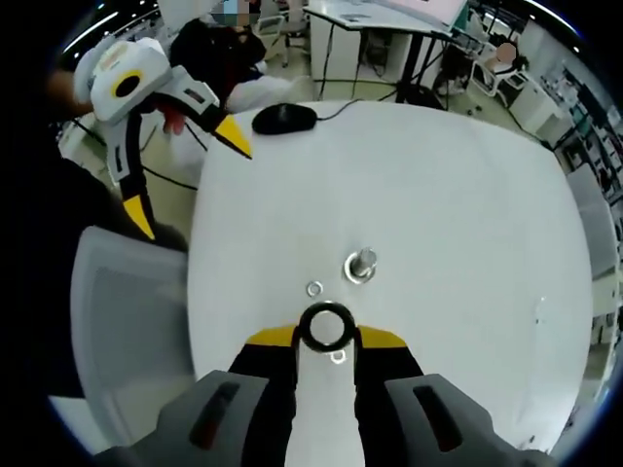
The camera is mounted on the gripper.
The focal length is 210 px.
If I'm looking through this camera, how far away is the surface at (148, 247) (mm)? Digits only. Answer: 202
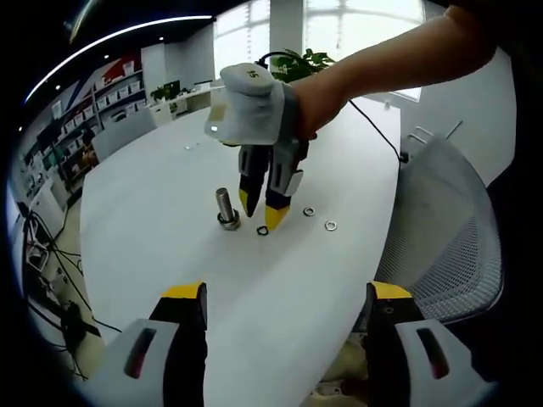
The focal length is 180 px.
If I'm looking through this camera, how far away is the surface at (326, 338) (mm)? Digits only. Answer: 159
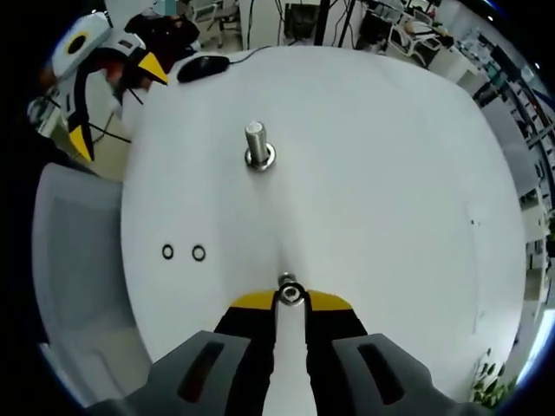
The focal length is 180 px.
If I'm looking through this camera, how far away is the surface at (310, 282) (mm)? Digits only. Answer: 189
